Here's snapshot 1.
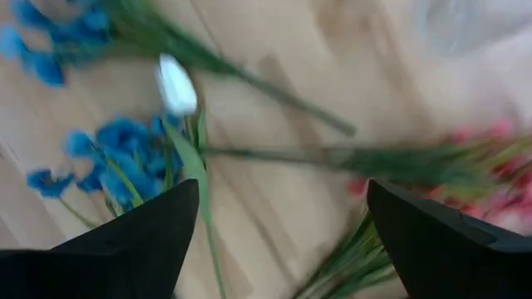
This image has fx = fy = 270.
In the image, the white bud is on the left.
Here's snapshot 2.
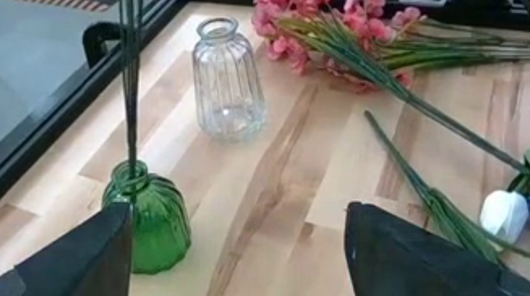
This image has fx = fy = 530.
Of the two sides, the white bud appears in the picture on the right.
